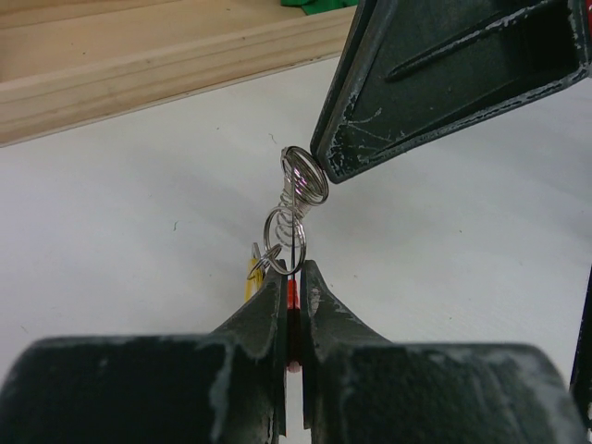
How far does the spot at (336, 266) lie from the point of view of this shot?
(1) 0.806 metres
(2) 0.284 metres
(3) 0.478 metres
(2) 0.284 metres

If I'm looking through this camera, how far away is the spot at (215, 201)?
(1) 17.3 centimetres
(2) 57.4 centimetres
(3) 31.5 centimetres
(3) 31.5 centimetres

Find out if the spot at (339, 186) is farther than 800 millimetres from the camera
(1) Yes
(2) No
(2) No

